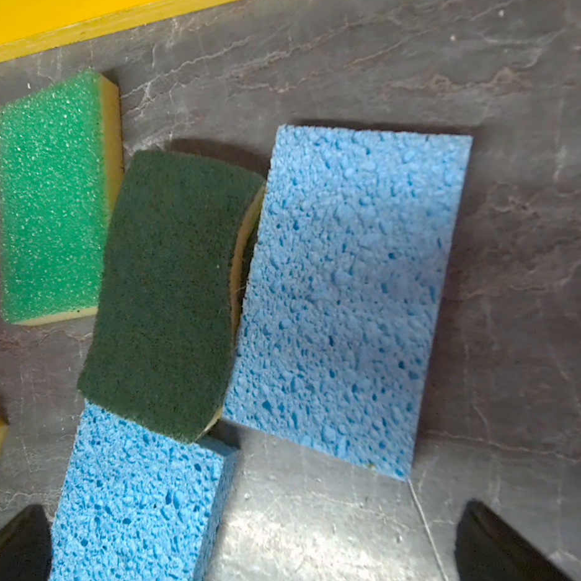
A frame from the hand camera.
the blue sponge located at (x=363, y=191) measured width (m) = 0.073
depth of the blue sponge located at (x=363, y=191) (m) = 0.163
the blue sponge located at (x=363, y=191) long side (m) = 0.117
the green sponge located at (x=190, y=201) long side (m) = 0.110
